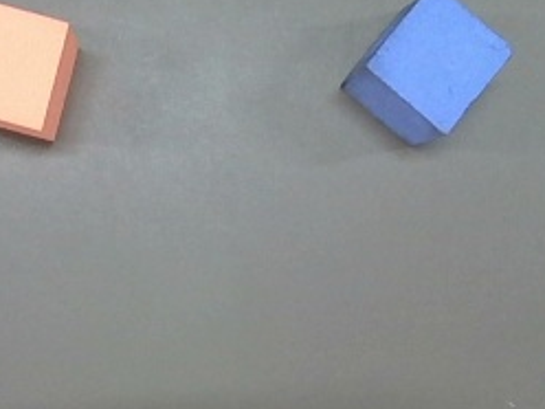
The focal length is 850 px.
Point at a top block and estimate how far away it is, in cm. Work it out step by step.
Pixel: (431, 62)
Edge pixels: (382, 122), (473, 15)
Apparent size = sqrt((473 - 382)^2 + (122 - 15)^2) = 140 px
Actual size ≈ 7.5 cm
Distance = focal length * actual size / apparent size = 850 * 7.5 / 140 = 45.5 cm
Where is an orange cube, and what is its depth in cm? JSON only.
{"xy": [7, 69], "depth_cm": 44.9}
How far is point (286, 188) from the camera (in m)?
0.521
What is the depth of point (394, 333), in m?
0.532
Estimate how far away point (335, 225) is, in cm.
52.4
